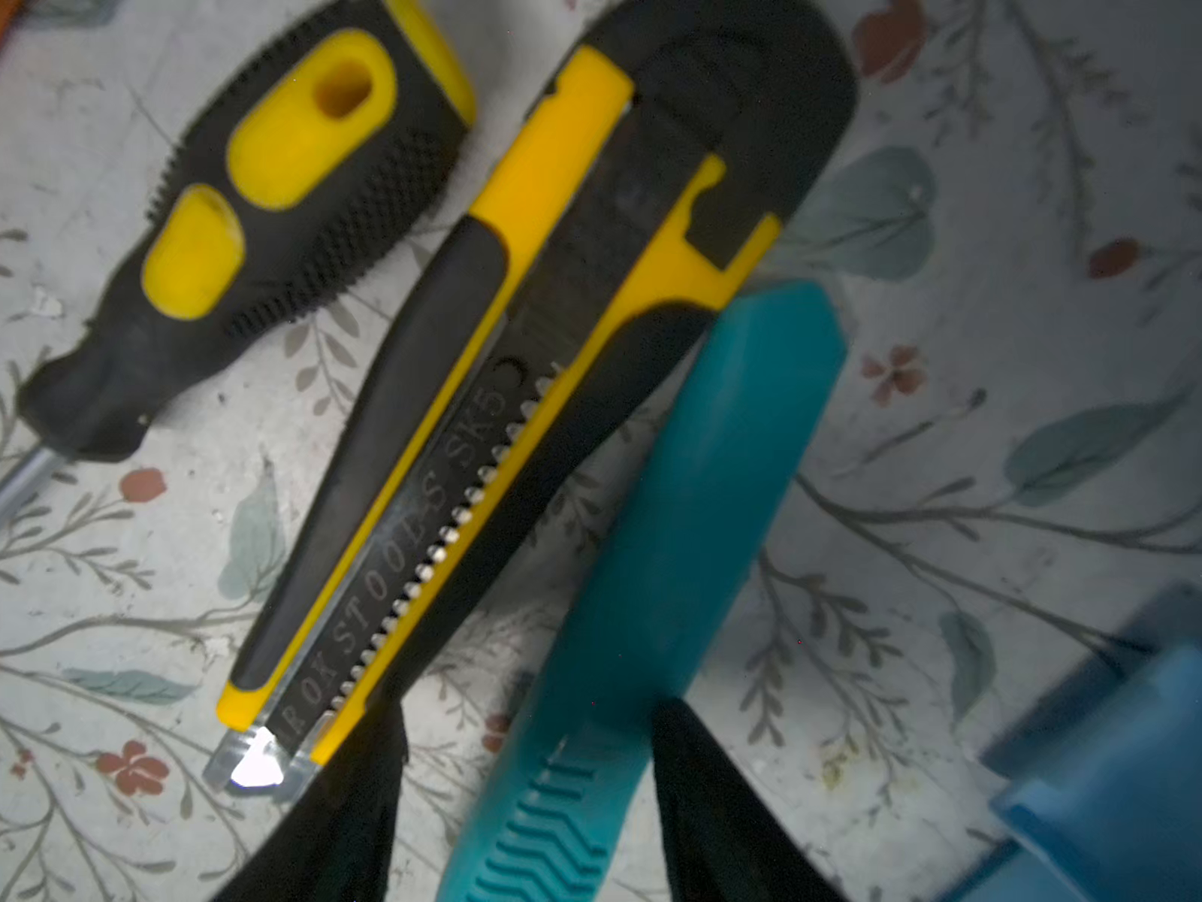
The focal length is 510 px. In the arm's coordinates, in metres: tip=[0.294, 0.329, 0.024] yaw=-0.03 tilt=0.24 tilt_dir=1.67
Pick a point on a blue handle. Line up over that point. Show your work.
Blue handle: pixel (543, 828)
Where the gripper would land: (524, 728)
Gap right in the picture ≈ 0.004 m
Gap up in the picture ≈ -0.017 m
Picture right, in the arm's axes = (cos(yaw), sin(yaw)) = (cos(-0.03), sin(-0.03)) = (1.000, -0.030)
Picture up, in the arm's axes = (-sin(yaw), cos(yaw)) = (0.030, 1.000)
Move = gap right × picture right + gap up × picture up = 0.004 × (1.000, -0.030) + (-0.017) × (0.030, 1.000) = (0.003, -0.017) m
Target = tip + move = (0.294, 0.329) + (0.003, -0.017) = (0.297, 0.312) m
Distance to move = √(0.003² + (-0.017)²) = 0.017 m
Lined up before the move (within 0.02 m)? 0.017 < 0.02, so yes
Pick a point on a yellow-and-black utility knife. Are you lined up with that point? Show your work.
Yellow-and-black utility knife: pixel (688, 120)
Where the gripper would land: (524, 728)
Gap right in the picture ≈ 0.021 m
Gap up in the picture ≈ 0.094 m
Picture right, in the arm's axes = (cos(yaw), sin(yaw)) = (cos(-0.03), sin(-0.03)) = (1.000, -0.030)
Picture up, in the arm's axes = (-sin(yaw), cos(yaw)) = (0.030, 1.000)
Move = gap right × picture right + gap up × picture up = 0.021 × (1.000, -0.030) + 0.094 × (0.030, 1.000) = (0.024, 0.093) m
Target = tip + move = (0.294, 0.329) + (0.024, 0.093) = (0.318, 0.422) m
Distance to move = √(0.024² + 0.093²) = 0.096 m
Lined up (within 0.02 m)? 0.096 ≥ 0.02, so no
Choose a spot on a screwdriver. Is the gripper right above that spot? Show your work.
Screwdriver: pixel (312, 161)
Where the gripper would land: (524, 728)
Gap right in the picture ≈ -0.026 m
Gap up in the picture ≈ 0.088 m
Picture right, in the arm's axes = (cos(yaw), sin(yaw)) = (cos(-0.03), sin(-0.03)) = (1.000, -0.030)
Picture up, in the arm's axes = (-sin(yaw), cos(yaw)) = (0.030, 1.000)
Move = gap right × picture right + gap up × picture up = -0.026 × (1.000, -0.030) + 0.088 × (0.030, 1.000) = (-0.023, 0.089) m
Target = tip + move = (0.294, 0.329) + (-0.023, 0.089) = (0.271, 0.418) m
Distance to move = √((-0.023)² + 0.089²) = 0.092 m
Lined up (within 0.02 m)? 0.092 ≥ 0.02, so no
